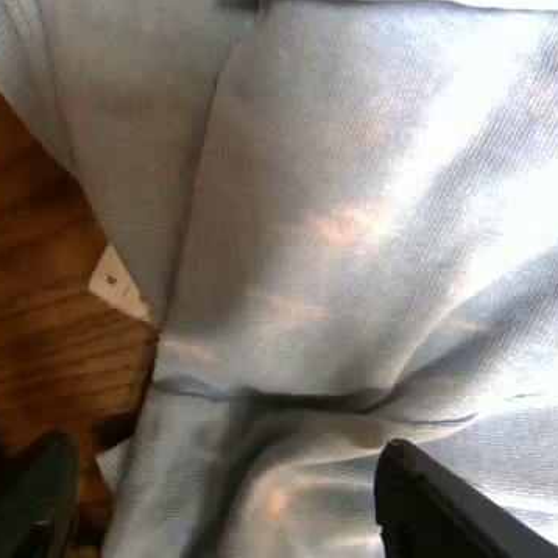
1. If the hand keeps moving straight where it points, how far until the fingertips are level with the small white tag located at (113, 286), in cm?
~4.2 centimetres
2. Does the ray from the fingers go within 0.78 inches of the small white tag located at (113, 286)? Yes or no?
No
